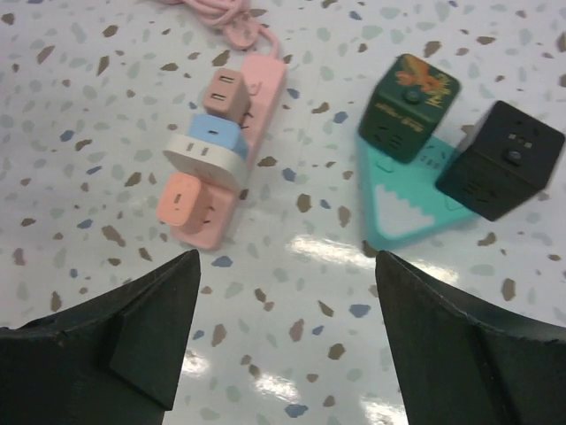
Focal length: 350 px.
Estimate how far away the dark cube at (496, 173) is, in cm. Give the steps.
Real size: about 8.2 cm
Opposite edges: (474, 212), (531, 116)
Size in the image = sqrt((531 - 474)^2 + (212 - 116)^2) = 112 px
Depth = focal length * real size / size in the image = 350 * 8.2 / 112 = 25.6 cm
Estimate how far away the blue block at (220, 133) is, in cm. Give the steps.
Real size: about 5.0 cm
Opposite edges: (192, 120), (247, 145)
Size in the image = sqrt((247 - 192)^2 + (145 - 120)^2) = 60 px
Depth = focal length * real size / size in the image = 350 * 5.0 / 60 = 29.2 cm
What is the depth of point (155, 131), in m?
0.369
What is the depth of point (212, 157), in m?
0.266
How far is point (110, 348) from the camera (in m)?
0.077
